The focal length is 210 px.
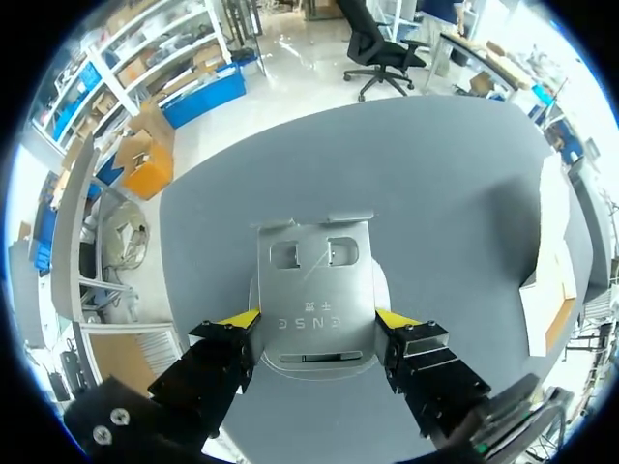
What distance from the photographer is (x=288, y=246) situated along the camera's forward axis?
11.7 cm

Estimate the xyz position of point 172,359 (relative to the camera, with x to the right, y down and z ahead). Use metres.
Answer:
(-0.805, 0.663, 0.760)

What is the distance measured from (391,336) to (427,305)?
0.172 metres

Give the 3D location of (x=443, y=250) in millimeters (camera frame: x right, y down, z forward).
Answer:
(164, 15, 231)

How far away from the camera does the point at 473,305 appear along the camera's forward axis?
0.206 metres

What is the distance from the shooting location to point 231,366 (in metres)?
0.063

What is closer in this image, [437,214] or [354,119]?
[437,214]

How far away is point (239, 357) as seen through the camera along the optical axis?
0.073 metres

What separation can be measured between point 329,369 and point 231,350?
0.057m

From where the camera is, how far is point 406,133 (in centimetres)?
29.1

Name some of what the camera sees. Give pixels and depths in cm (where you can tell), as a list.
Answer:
- grey metal phone stand [314,280]: 10.8 cm
- box [544,291]

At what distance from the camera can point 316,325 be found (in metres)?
0.103

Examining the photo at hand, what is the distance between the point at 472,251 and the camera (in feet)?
0.746

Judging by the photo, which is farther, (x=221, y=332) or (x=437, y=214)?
(x=437, y=214)

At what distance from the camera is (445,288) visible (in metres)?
0.217

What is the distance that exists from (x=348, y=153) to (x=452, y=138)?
0.705ft

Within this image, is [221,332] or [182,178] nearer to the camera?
[221,332]

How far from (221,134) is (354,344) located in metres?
1.693
